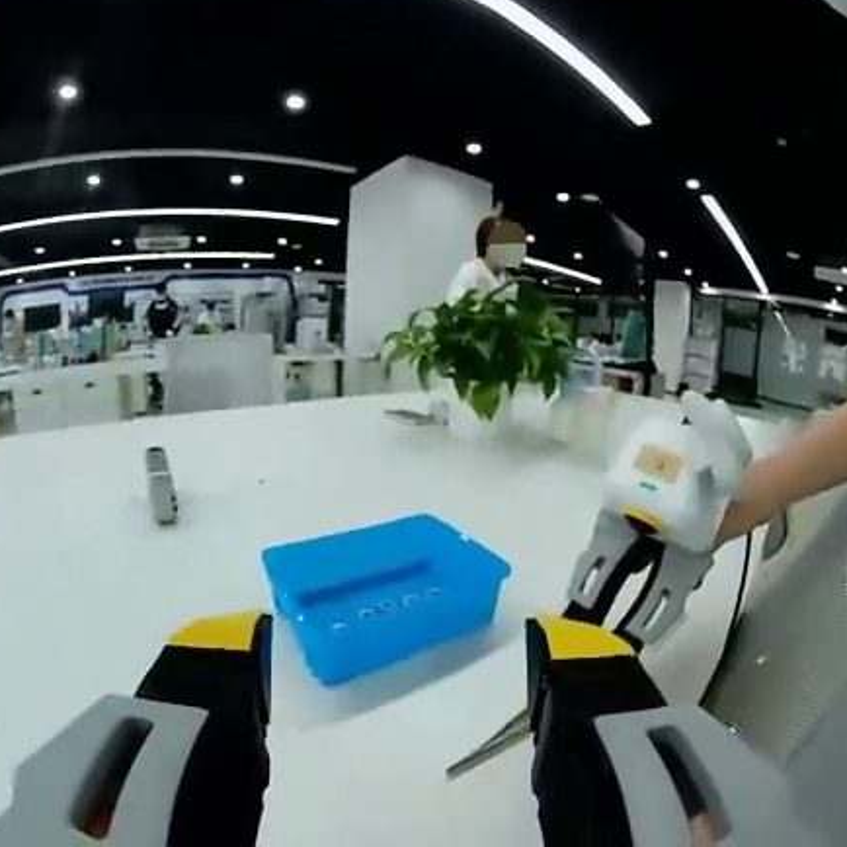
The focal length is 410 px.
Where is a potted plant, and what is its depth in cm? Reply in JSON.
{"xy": [504, 338], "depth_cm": 72.3}
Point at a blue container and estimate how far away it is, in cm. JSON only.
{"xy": [377, 594], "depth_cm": 34.3}
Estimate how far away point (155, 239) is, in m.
4.112
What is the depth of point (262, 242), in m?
4.592
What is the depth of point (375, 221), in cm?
318.1
